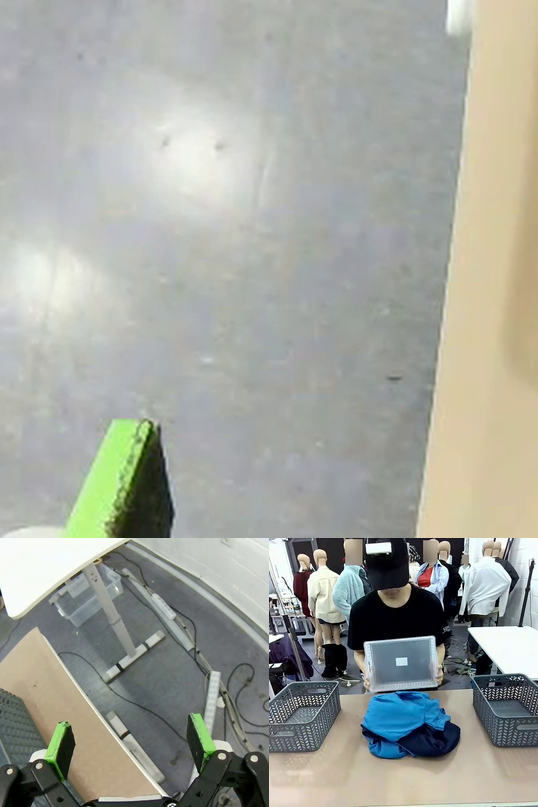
From the camera, how far is point (290, 395)? No need to be exact. -> 4 feet
Okay, point (429, 161) versus point (466, 161): which one's closer to the camera? -> point (466, 161)
Can you tell how far point (354, 412) is from the camera? No need to be exact. -> 4 feet
Please report the distance between the lens and point (17, 368). No need to be exact. -> 4 feet
Q: distance between point (290, 395) and point (466, 161)? No need to be exact. -> 3 feet
depth from camera for point (91, 229)
No need to be exact. -> 4 feet
Can you tell how far point (315, 125) is from the camera? No need to be exact. -> 4 feet
How far is point (315, 125) away from point (17, 368)? No need to be exact. -> 2 feet
